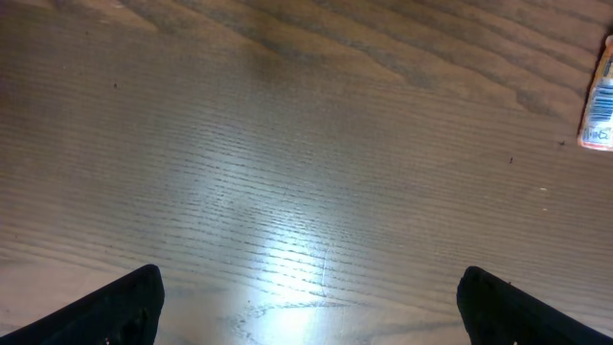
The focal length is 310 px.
| lateral move to align with the orange packet at x=595, y=138 | right by 22 cm |
| the orange packet at x=595, y=138 depth along approach from fingertips | 15 cm |
